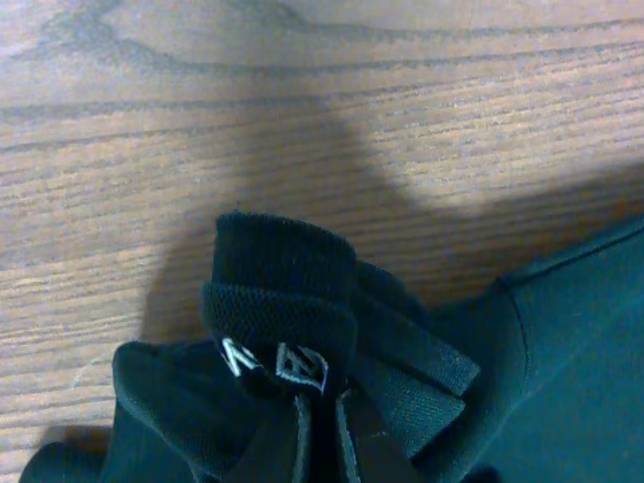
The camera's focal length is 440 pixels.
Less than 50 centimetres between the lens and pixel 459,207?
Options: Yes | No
Yes

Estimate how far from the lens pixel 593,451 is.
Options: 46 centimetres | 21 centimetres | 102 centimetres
21 centimetres

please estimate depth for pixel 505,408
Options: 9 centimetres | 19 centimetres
19 centimetres

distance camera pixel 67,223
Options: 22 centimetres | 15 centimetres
22 centimetres

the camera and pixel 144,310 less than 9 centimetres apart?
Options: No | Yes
No

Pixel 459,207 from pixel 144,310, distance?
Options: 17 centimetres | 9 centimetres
17 centimetres

